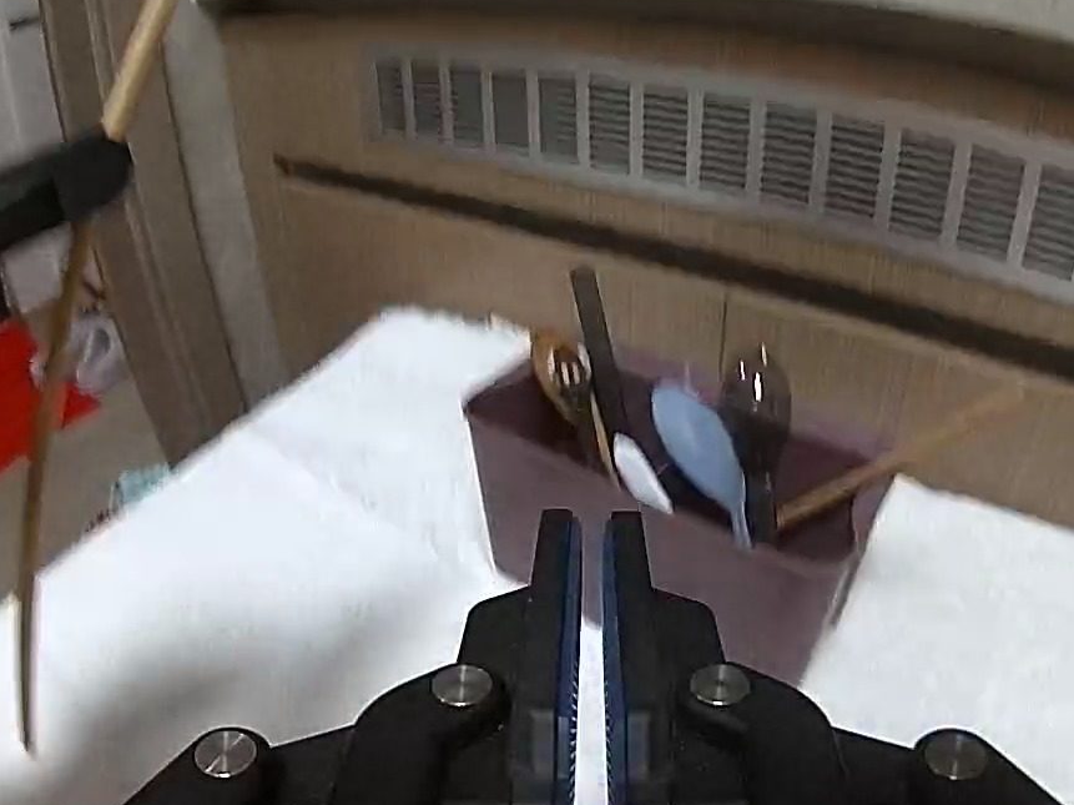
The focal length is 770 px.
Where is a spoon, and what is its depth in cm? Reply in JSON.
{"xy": [697, 443], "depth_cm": 33.5}
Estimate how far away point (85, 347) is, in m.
1.433
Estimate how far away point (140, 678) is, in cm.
32.0
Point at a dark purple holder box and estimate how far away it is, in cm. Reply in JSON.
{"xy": [774, 602], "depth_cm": 28.1}
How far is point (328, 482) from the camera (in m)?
0.455
